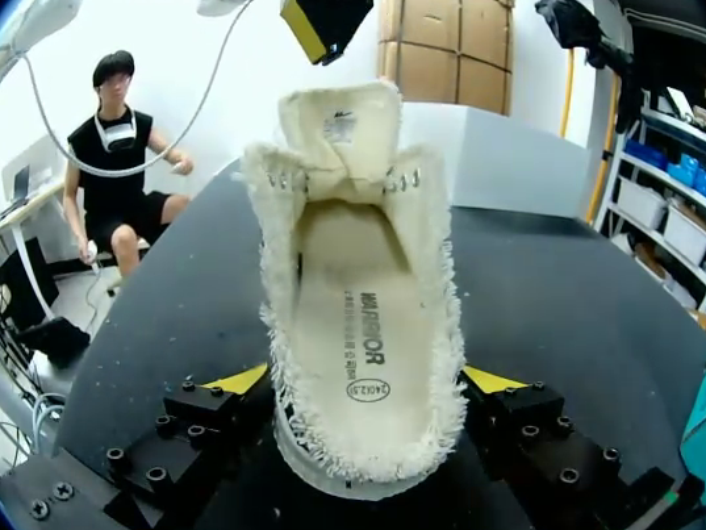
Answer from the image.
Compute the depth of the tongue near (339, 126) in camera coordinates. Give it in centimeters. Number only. 15.6
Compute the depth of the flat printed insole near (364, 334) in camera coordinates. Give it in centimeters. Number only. 13.0
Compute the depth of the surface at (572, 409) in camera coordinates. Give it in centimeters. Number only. 10.5
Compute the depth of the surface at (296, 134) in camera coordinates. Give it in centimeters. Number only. 15.2
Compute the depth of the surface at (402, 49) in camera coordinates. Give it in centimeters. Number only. 109.9
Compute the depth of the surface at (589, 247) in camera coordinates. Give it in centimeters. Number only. 29.9
